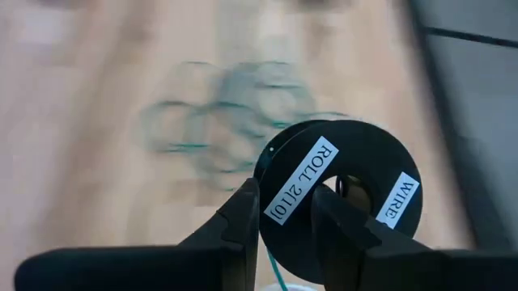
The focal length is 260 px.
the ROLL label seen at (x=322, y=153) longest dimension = 37 mm
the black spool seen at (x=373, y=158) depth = 107 mm
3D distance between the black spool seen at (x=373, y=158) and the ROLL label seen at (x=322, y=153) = 22 mm
